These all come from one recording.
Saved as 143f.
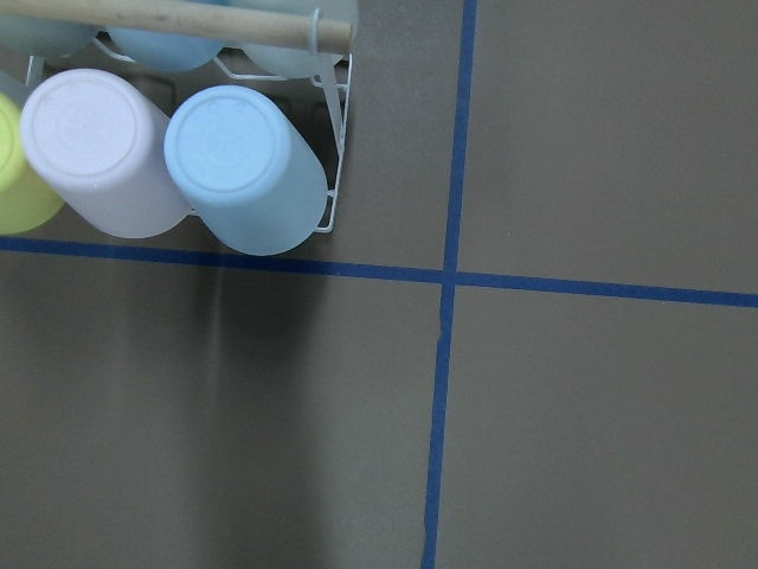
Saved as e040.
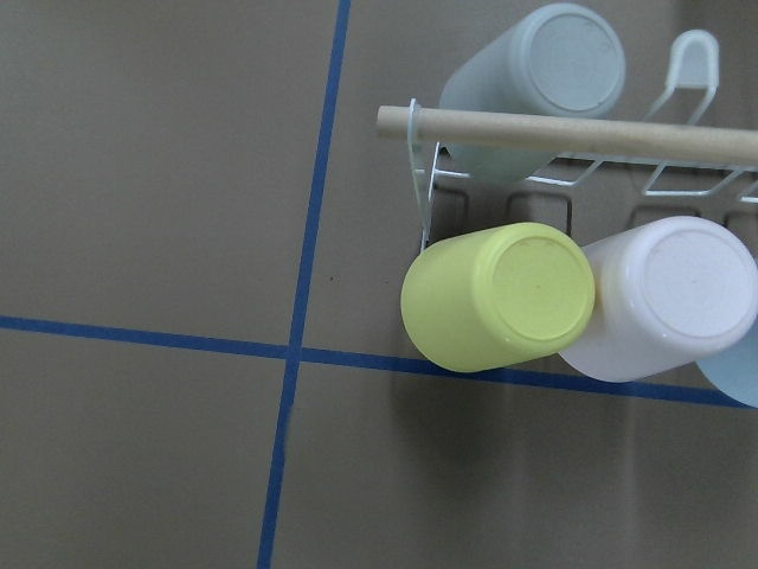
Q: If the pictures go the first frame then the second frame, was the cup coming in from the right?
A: No.
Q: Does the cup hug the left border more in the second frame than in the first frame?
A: No.
